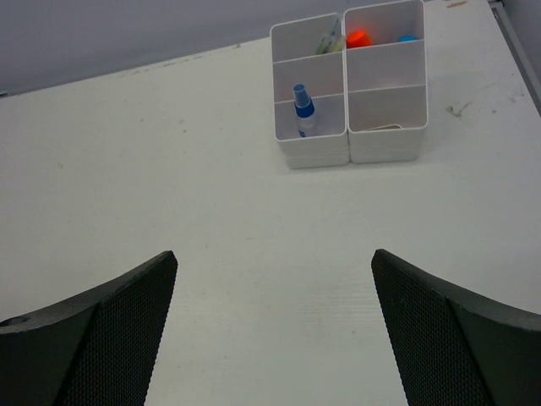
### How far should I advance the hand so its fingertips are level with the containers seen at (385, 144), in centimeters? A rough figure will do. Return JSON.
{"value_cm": 25}

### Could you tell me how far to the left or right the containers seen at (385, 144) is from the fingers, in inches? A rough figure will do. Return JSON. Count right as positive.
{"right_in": 5}

